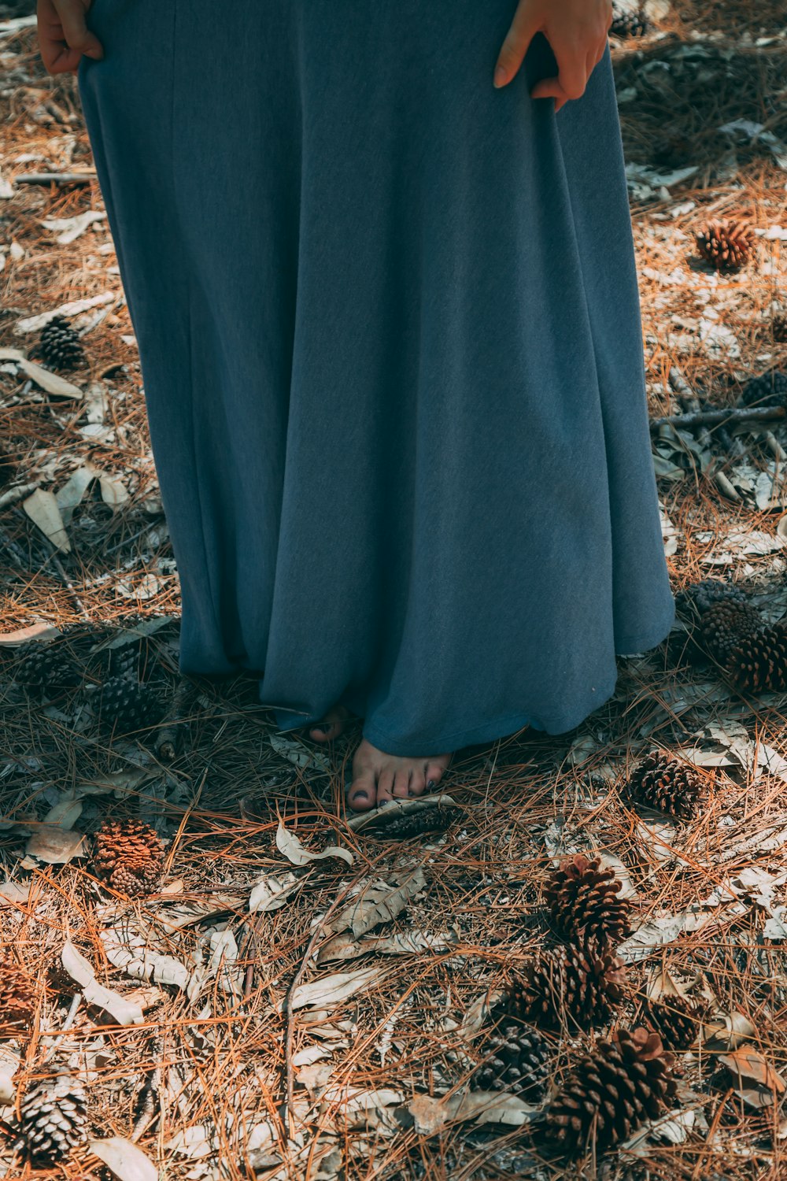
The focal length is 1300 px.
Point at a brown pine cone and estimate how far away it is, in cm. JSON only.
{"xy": [611, 1093], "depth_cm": 78.7}
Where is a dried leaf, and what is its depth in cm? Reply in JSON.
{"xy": [467, 1110], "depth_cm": 80.8}
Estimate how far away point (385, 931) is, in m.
0.919
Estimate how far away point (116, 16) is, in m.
0.832
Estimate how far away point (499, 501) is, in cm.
90.3
